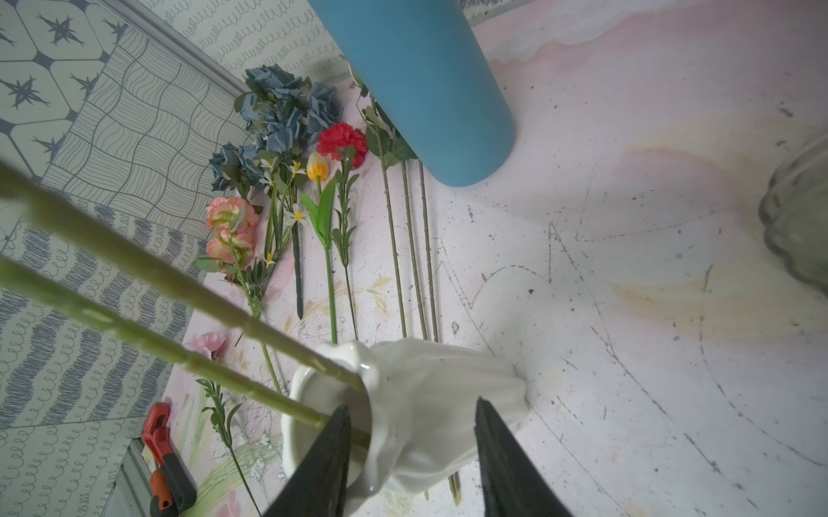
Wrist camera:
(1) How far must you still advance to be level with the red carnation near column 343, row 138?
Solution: 35.1 cm in the pointing direction.
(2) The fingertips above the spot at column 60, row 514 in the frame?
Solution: Yes.
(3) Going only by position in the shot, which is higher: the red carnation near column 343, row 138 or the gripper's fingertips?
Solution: In the shot, the red carnation near column 343, row 138 appears higher than the gripper's fingertips.
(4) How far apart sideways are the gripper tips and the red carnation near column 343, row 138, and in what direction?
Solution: 9.3 cm left, roughly.
